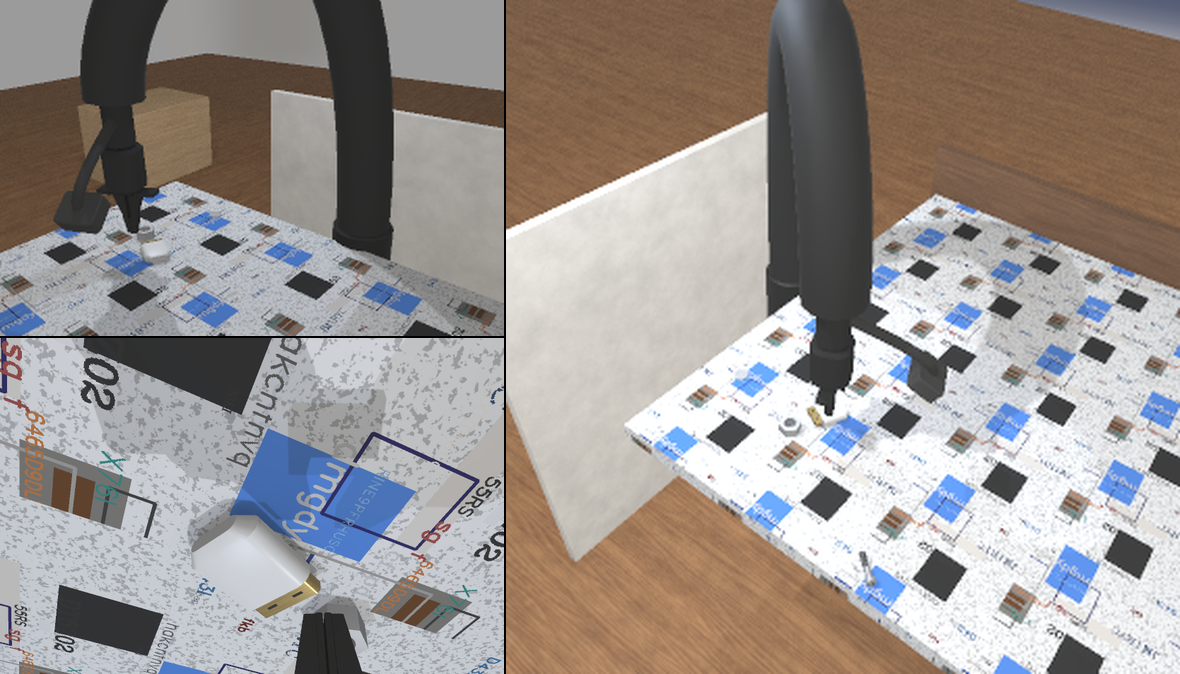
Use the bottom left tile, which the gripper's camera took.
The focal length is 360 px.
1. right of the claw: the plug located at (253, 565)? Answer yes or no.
No
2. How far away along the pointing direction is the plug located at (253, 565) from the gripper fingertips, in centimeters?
Approx. 2.4cm.
